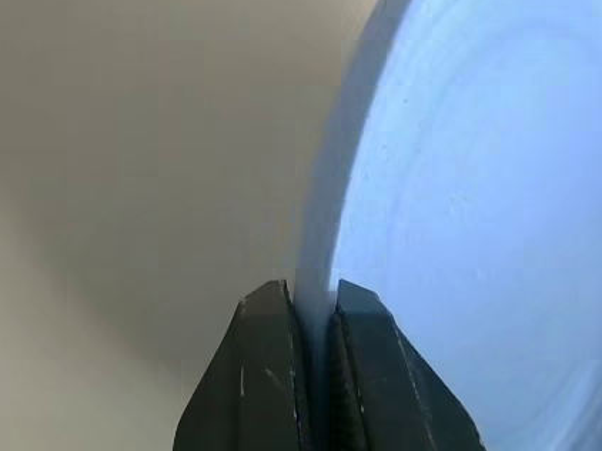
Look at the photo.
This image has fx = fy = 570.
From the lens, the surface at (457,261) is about 13.2 centimeters away.
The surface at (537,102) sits 14.6 centimeters from the camera.
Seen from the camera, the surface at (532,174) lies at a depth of 14.9 centimeters.
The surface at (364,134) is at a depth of 7.8 centimeters.
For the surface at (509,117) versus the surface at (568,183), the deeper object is the surface at (568,183).
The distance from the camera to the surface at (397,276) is 12.0 centimeters.
